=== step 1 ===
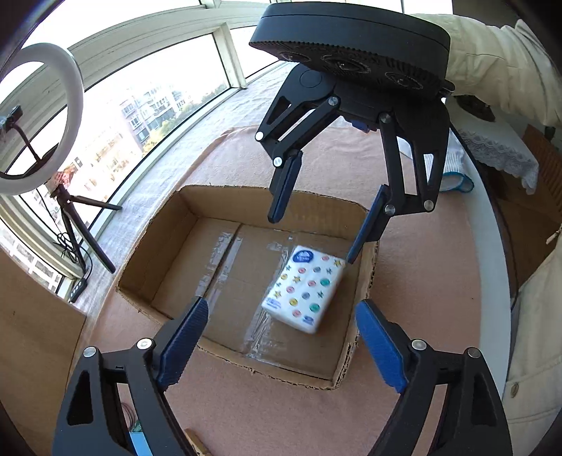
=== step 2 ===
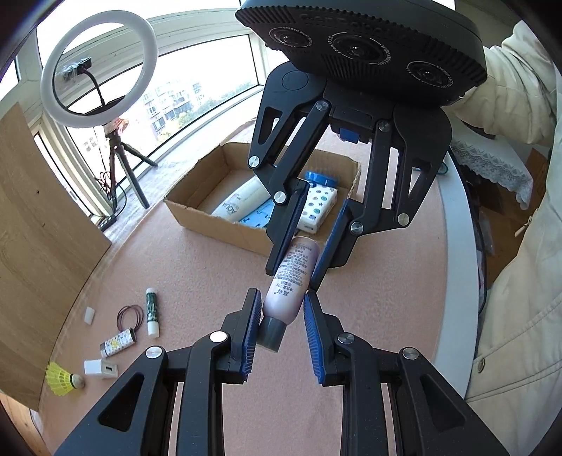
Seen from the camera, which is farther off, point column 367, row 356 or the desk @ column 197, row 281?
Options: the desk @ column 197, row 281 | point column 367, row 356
the desk @ column 197, row 281

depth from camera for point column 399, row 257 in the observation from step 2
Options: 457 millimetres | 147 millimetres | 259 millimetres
259 millimetres

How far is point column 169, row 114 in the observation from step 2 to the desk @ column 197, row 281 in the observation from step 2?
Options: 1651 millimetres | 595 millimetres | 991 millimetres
595 millimetres

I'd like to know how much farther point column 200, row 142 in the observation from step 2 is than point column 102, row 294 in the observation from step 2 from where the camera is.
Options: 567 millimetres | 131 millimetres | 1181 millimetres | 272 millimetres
272 millimetres

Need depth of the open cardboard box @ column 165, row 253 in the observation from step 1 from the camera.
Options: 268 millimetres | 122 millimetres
268 millimetres

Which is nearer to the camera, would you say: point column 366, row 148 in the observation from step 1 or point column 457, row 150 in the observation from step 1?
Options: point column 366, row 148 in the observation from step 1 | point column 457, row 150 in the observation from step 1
point column 457, row 150 in the observation from step 1

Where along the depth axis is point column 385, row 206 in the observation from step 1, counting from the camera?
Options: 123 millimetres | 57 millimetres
123 millimetres

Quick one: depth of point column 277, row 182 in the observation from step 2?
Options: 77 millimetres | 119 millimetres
119 millimetres

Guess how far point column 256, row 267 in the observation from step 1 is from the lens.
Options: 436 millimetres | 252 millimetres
252 millimetres

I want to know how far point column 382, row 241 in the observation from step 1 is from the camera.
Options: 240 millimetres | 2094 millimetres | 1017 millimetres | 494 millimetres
240 millimetres

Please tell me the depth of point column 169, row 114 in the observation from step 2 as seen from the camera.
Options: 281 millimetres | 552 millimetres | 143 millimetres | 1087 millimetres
552 millimetres

